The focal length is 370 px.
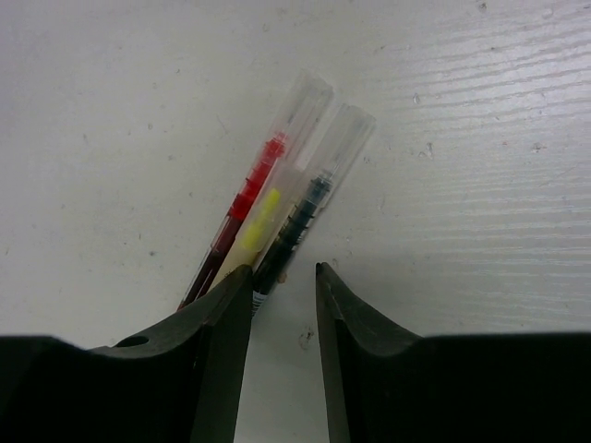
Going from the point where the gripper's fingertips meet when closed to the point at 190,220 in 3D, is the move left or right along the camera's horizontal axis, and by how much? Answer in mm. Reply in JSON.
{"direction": "left", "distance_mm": 45}

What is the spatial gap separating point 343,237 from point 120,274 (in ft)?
0.392

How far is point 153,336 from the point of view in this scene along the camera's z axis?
77 millimetres

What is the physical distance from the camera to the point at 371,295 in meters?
0.144

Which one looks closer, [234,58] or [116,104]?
[234,58]

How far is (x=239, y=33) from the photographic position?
15.7 cm

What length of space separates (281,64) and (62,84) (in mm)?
128

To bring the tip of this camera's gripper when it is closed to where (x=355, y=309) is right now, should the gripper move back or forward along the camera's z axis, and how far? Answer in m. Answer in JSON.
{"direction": "back", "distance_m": 0.055}

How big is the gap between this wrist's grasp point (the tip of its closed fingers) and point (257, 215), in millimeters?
26

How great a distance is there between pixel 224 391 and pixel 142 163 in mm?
127

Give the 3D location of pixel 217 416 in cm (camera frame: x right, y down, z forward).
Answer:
(-1.8, 4.4, 8.4)

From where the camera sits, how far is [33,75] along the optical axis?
0.202 m

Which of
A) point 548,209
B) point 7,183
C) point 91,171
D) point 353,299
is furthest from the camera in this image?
point 7,183

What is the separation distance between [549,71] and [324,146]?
80mm

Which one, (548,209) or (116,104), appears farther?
(116,104)

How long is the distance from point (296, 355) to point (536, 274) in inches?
3.80

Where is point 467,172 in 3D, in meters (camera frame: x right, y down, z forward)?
(0.061, -0.019, 0.130)

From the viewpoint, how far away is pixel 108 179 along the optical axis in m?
0.187

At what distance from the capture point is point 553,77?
0.119 meters

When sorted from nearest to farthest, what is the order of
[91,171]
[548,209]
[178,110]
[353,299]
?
[353,299] → [548,209] → [178,110] → [91,171]

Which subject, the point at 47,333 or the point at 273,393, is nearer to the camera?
the point at 273,393

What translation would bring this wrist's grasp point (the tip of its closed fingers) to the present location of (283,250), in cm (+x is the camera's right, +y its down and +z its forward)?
(-0.1, -0.8, 0.3)

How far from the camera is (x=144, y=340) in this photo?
7.5cm

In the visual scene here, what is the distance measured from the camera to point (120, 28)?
17.9 cm

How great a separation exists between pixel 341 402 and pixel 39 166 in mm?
218

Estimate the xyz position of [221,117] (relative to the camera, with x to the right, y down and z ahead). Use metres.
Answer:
(-0.034, -0.048, 0.163)

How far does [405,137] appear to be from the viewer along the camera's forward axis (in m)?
0.136
